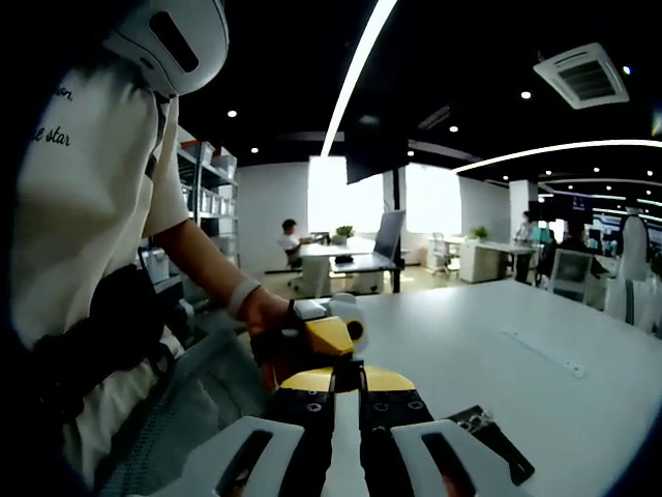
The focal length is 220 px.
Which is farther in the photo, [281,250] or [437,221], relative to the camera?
[437,221]

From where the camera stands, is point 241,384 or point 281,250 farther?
point 281,250

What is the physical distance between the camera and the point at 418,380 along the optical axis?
0.357 metres

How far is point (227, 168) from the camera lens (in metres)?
2.442

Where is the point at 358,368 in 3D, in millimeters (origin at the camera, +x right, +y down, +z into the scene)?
(9, 60, 117)

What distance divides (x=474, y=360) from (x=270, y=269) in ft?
14.312

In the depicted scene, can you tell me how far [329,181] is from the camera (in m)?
4.441

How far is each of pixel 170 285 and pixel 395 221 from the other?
4.746ft

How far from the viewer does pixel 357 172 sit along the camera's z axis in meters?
1.103

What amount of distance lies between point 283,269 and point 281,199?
1461 mm

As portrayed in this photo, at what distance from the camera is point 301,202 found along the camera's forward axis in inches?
171.45

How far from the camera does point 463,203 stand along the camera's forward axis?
5.116 metres

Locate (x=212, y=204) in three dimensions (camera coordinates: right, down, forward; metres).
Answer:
(-1.508, -0.688, 2.149)

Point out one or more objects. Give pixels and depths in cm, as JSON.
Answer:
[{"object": "white counter", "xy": [464, 330], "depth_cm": 53.3}]

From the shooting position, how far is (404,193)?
4.888m

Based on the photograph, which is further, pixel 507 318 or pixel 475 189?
pixel 475 189

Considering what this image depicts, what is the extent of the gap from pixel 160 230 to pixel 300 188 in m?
4.375

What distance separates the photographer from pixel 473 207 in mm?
5157
